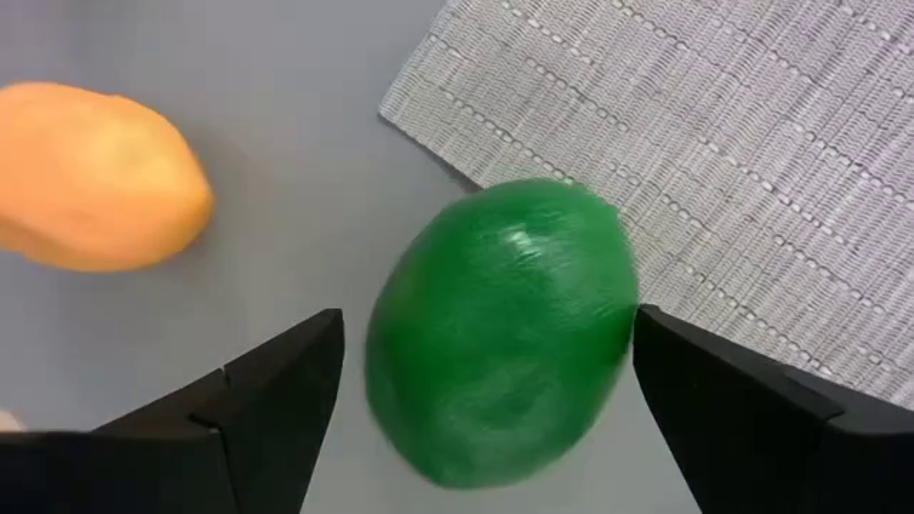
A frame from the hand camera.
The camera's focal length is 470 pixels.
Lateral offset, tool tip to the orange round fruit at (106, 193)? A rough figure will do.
11 centimeters to the left
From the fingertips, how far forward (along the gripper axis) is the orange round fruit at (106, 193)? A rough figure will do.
3 centimeters
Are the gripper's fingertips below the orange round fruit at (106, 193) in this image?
yes
